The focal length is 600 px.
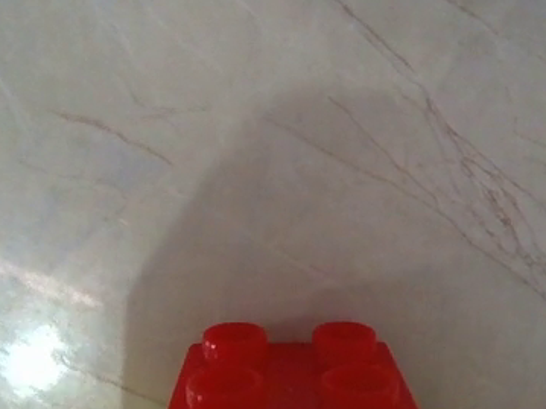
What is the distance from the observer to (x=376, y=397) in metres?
0.066

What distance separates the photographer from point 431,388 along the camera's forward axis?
0.095 m

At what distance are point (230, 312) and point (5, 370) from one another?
0.038 metres

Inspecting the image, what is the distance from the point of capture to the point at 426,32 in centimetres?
8.8

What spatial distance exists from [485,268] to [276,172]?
36 mm

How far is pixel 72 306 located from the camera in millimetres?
94

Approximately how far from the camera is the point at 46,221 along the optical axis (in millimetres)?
92

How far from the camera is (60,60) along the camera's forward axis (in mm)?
88

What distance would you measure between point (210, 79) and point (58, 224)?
0.105ft

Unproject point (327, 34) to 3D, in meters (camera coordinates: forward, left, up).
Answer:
(0.088, -0.008, 0.025)

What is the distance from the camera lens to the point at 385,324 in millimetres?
94

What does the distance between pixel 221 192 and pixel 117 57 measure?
25mm

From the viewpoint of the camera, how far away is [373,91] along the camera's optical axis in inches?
3.49

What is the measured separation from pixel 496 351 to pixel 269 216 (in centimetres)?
4.3

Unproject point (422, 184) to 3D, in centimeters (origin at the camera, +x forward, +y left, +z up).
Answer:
(9.1, -2.3, 0.3)

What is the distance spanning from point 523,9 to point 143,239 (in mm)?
66

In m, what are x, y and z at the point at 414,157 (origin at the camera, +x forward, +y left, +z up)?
(0.090, -0.021, 0.007)

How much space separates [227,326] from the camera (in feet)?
0.291
